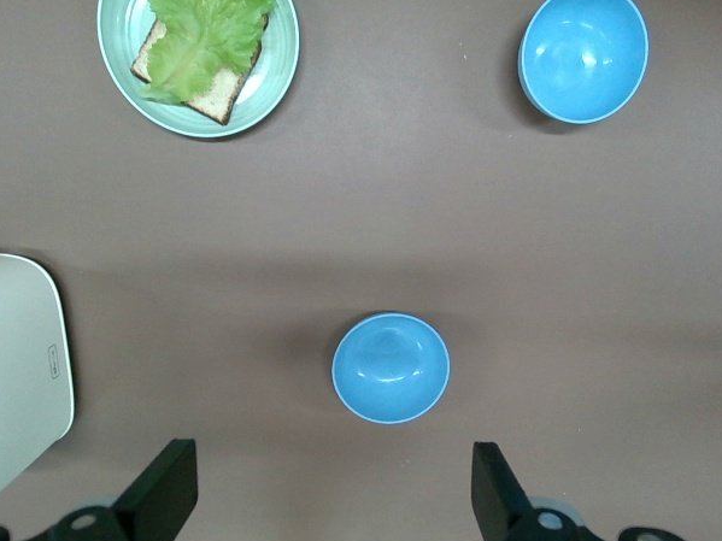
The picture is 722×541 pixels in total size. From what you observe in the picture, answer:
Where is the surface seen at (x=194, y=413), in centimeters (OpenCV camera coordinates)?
(-20.8, 17.9, 58.2)

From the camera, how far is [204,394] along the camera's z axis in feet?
1.894

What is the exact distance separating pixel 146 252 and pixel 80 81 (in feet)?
0.621

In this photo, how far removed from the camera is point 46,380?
49.9 cm

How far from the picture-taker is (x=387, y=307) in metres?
0.565

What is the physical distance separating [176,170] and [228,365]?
236 millimetres

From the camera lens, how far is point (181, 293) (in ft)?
1.794

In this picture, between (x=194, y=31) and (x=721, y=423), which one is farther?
(x=721, y=423)

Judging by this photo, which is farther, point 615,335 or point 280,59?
point 615,335

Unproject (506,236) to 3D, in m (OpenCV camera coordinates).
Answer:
(0.174, -0.040, 0.553)

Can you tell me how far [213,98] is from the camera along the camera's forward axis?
1.594ft

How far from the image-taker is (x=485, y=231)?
1.807 ft

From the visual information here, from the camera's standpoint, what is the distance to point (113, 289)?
1.775ft

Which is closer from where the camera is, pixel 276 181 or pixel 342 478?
pixel 276 181

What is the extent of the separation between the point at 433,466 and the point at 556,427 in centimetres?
17.3

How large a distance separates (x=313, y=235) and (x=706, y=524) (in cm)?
70.4

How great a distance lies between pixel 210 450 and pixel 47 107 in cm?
43.6

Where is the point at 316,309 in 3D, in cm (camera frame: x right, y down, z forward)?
(-5.3, 4.6, 56.1)

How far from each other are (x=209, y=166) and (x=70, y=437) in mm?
383

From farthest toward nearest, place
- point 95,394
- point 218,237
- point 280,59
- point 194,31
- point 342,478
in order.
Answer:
point 342,478 → point 95,394 → point 218,237 → point 280,59 → point 194,31

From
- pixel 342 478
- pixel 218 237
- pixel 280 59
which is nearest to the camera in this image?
pixel 280 59

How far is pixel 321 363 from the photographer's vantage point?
57.6 cm

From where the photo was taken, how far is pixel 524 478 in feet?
2.071
